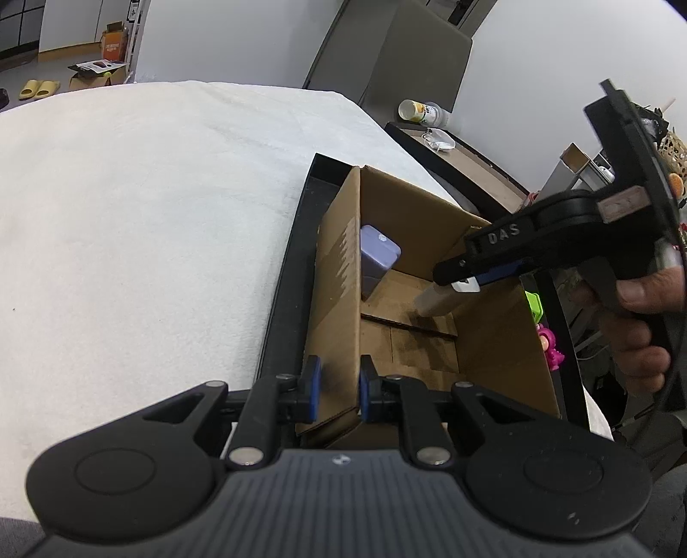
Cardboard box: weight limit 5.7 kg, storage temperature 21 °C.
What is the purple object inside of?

The purple object is inside the open cardboard box.

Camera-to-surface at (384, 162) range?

51.8 cm from the camera.

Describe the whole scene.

A black gripper reaches over a table with a white covering, where an open cardboard box sits in a black tray. A hand on the right holds another black gripper device that reaches into the box. Behind the table are a grey chair, a pale wall and various items on the floor.

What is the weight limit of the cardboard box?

5.7 kg

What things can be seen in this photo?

There is a cardboard box, a black tray, a white table covering, a purple object, a whitish object, bright green and pink items, a grey chair, yellow slippers, a hand and two black gripper devices.

